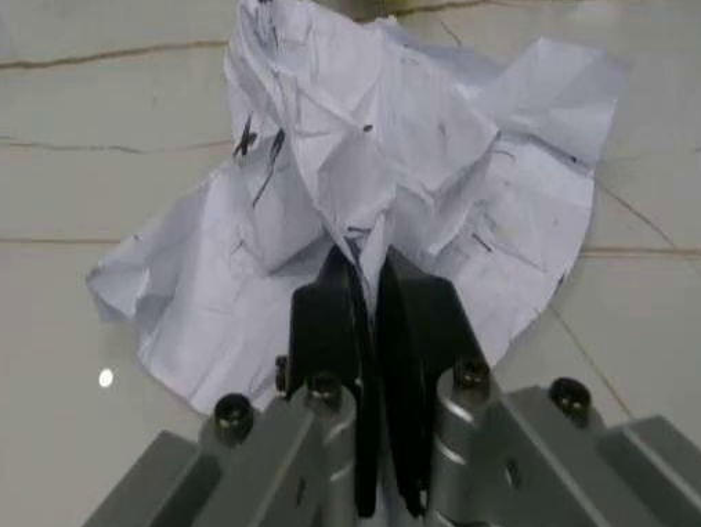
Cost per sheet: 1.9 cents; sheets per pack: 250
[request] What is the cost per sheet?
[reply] 1.9 cents
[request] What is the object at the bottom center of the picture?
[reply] It is a gripper with black jaws and grey metal arms.
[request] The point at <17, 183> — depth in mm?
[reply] 184 mm.
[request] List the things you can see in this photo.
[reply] A crumpled white sheet, small dark bits on it, a black and grey gripper with bolts, and a glossy pale surface with brown lines.
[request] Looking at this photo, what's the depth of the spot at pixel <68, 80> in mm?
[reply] 223 mm.
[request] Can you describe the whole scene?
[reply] A gripper with dark jaws reaches in from the bottom and pinches a crumpled white sheet with dark specks on it. Beneath is a shiny, pale surface with thin brownish lines running across it.
